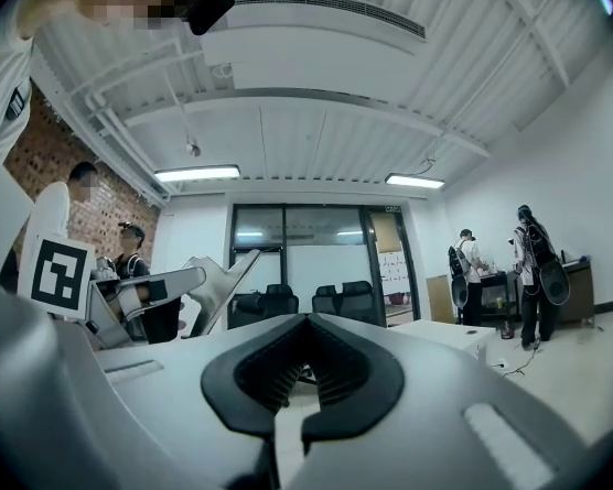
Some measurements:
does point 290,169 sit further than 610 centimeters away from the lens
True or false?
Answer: False
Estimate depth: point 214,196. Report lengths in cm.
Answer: Roughly 261.2 centimeters
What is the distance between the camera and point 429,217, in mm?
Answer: Roughly 3072 millimeters
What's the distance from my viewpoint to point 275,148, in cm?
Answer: Roughly 202.1 centimeters
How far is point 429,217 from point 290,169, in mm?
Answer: Roughly 3032 millimeters
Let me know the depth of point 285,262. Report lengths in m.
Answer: Roughly 2.778 meters
